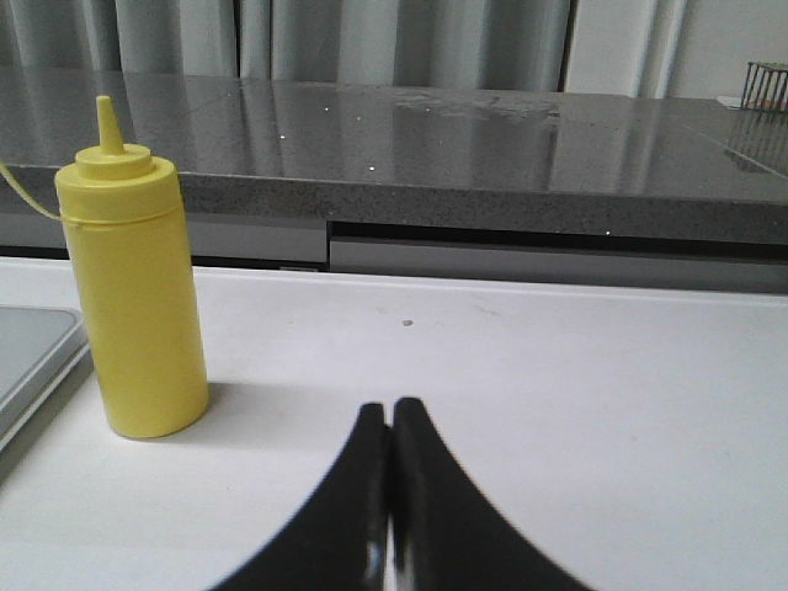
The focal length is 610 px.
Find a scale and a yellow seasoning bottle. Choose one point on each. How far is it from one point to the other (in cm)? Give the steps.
Scale: at (42, 339), depth ~ 40.8 cm
Yellow seasoning bottle: at (121, 202), depth ~ 30.6 cm
Gap in the image plane ~ 12.4 cm
Depth gap = 40.8 - 30.6 = 10.2 cm
Straight-line distance = sqrt(gap in the image plane**2 + depth gap**2) = sqrt(12.4**2 + 10.2**2) = 16.1 cm
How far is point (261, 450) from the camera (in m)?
0.371
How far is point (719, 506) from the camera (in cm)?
34.2
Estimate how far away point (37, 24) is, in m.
1.114
